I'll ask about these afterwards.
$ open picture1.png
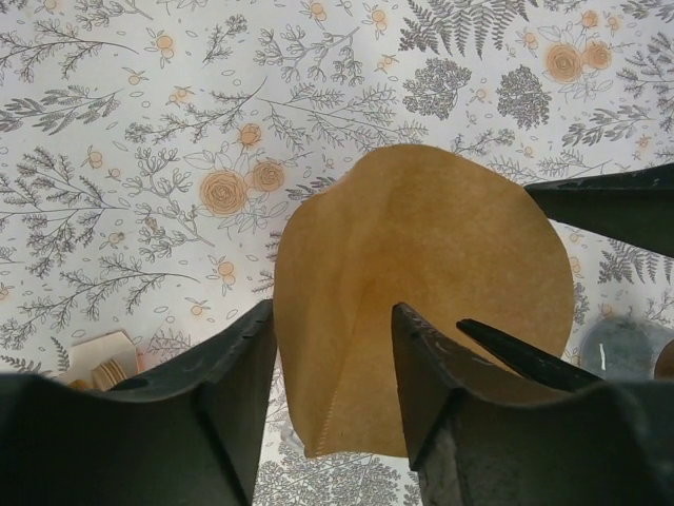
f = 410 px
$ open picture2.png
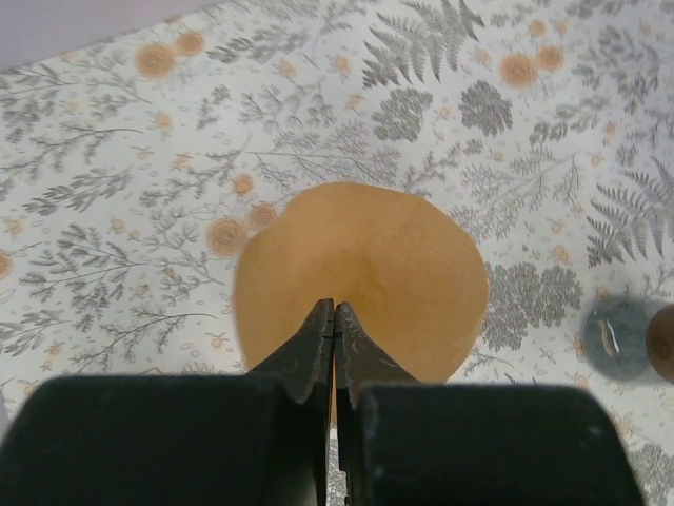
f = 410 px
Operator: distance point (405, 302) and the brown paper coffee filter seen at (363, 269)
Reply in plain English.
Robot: The actual distance between point (405, 302) and the brown paper coffee filter seen at (363, 269) is close to 2.5 cm.
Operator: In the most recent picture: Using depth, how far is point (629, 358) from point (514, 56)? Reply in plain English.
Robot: The segment joining point (629, 358) and point (514, 56) has a length of 33.9 cm.
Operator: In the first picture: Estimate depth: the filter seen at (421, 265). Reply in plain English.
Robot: The picture puts the filter seen at (421, 265) at a depth of 17.0 cm.
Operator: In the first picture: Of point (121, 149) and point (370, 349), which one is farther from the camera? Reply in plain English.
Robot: From the camera's viewpoint, the farther of point (370, 349) and point (121, 149) is point (121, 149).
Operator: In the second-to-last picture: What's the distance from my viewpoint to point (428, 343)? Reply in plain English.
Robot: Relative to the camera, point (428, 343) sits at a depth of 10.1 cm.
